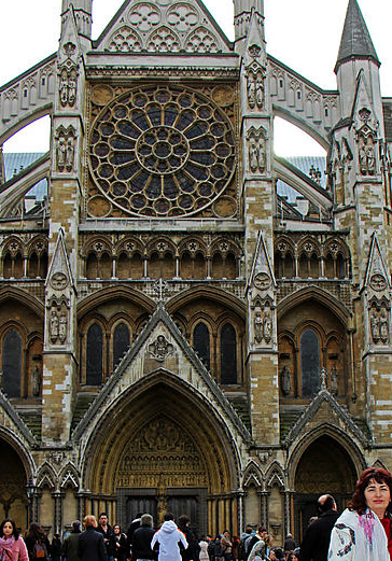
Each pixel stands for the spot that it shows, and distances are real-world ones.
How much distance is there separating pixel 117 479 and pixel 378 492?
2545 cm

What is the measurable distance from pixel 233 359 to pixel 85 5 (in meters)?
14.6

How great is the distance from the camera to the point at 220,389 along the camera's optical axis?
2927 centimetres

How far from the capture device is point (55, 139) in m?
31.5

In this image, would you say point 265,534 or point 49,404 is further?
point 49,404

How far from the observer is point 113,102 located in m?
33.8

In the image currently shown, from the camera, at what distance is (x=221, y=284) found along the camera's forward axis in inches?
1213

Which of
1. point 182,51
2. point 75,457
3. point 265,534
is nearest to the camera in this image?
point 265,534

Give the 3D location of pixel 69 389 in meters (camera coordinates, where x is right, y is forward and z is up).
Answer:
(-4.12, 28.71, -3.55)

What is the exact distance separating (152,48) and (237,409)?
14555 mm

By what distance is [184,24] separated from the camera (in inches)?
1402

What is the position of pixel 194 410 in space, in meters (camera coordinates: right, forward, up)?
(-0.06, 29.31, -4.36)

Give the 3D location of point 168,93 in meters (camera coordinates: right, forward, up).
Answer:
(-1.02, 34.07, 7.05)

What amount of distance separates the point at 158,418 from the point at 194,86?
1273cm

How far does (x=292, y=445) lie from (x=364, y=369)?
3813 millimetres

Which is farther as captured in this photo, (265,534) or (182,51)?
(182,51)

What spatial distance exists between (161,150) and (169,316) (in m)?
6.71

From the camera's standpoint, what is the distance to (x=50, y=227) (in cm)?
3072

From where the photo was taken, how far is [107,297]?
3087cm

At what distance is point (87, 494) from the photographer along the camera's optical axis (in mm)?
27830

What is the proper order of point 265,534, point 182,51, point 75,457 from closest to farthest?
point 265,534, point 75,457, point 182,51

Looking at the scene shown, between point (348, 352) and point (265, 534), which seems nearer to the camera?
point (265, 534)

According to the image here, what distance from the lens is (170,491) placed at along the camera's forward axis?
2965 cm
